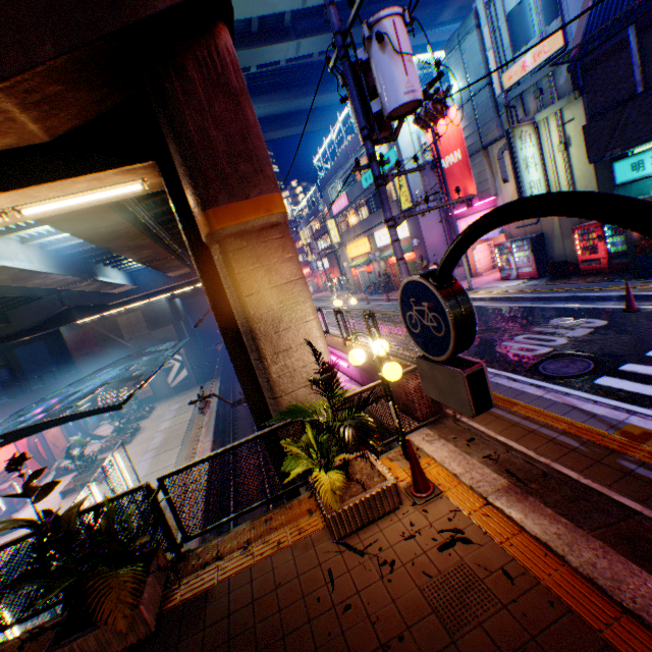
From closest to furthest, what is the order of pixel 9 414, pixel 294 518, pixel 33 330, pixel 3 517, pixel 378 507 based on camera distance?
pixel 378 507, pixel 294 518, pixel 3 517, pixel 9 414, pixel 33 330

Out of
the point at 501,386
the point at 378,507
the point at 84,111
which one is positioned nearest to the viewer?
the point at 378,507

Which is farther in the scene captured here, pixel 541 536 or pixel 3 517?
pixel 3 517

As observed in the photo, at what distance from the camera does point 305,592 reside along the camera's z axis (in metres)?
3.75

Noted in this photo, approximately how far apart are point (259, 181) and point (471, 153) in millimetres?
16629

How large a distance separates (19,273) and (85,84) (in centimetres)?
1521

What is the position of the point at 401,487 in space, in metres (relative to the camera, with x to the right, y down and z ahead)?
(1.14, 2.42, 4.89)

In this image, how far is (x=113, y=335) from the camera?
41812 millimetres

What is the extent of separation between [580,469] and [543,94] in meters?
16.2

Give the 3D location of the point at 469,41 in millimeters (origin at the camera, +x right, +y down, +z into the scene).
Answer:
(6857, -13641, 15617)

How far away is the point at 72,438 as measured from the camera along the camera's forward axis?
83.5 ft

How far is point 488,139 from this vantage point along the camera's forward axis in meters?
16.4

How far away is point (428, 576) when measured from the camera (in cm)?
349

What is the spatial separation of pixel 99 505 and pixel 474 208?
22.2 m

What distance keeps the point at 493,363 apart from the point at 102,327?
46302 millimetres

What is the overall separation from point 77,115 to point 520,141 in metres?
16.0

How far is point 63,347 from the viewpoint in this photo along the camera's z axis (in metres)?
56.4

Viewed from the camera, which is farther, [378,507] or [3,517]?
[3,517]

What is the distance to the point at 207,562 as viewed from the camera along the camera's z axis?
183 inches

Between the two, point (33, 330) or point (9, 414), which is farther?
point (33, 330)

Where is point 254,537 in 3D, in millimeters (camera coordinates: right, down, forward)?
(-1065, 3133, 4832)

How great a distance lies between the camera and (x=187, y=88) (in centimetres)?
516

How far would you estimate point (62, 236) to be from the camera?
1605 centimetres
